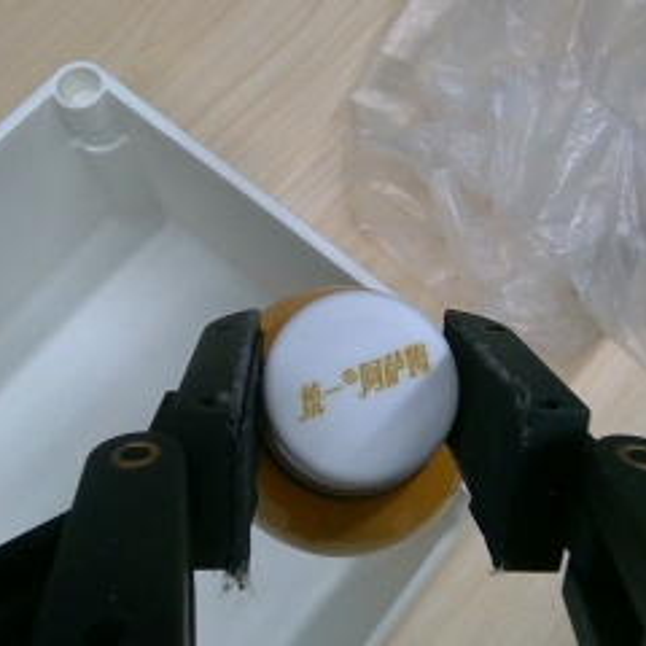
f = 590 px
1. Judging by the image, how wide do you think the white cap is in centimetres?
3.0 cm.
